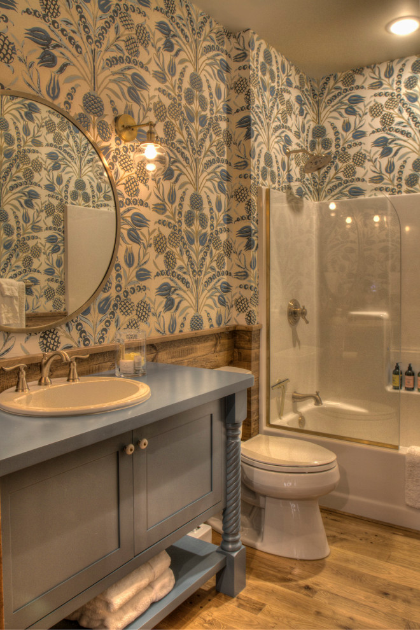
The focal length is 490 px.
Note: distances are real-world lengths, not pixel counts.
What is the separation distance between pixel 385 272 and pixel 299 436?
1.02m

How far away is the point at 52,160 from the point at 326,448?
6.34 ft

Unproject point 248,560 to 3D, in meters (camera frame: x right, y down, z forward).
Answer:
(0.17, 1.07, 2.10)

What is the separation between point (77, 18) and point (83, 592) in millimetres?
1927

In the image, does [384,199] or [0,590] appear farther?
[384,199]

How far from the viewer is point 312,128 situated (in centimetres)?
342

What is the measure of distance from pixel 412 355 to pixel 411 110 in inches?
60.9

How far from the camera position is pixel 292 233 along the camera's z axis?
2773 mm

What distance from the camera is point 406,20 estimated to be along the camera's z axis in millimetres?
2615

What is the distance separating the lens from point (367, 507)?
2.48m

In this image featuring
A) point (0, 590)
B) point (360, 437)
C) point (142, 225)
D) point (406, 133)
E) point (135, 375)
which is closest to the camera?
point (0, 590)

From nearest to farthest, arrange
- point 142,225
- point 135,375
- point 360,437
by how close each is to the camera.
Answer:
point 135,375
point 142,225
point 360,437

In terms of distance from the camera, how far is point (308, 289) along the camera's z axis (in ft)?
9.03

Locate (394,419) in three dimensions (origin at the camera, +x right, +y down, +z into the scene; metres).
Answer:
(0.94, 0.53, 2.48)

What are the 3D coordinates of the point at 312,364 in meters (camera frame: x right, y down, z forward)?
(0.58, 0.28, 2.75)

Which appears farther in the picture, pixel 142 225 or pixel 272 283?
pixel 272 283

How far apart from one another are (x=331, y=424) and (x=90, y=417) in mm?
1694

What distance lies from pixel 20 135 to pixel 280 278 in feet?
5.25

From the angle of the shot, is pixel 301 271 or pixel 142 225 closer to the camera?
pixel 142 225

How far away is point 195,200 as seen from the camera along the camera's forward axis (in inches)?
97.7

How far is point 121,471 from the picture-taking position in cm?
136

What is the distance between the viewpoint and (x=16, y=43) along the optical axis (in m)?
1.61

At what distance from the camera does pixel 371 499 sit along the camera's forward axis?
8.10ft
